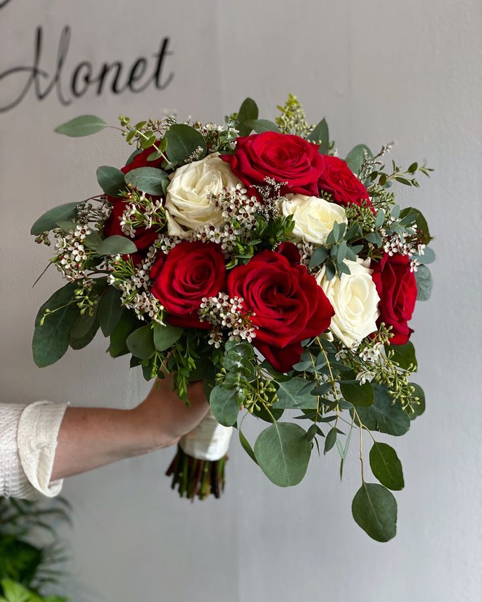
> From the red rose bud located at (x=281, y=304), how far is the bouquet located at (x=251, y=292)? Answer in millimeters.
roughly 27 millimeters
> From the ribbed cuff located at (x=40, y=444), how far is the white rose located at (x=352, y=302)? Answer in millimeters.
roughly 386 millimeters
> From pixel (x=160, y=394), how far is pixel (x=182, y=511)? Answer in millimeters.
roughly 301 millimeters
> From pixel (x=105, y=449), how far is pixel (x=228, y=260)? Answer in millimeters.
roughly 301 millimeters
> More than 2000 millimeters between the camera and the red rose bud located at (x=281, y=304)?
Nope.
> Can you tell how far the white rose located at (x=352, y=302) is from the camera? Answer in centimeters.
About 66.7 centimeters from the camera.
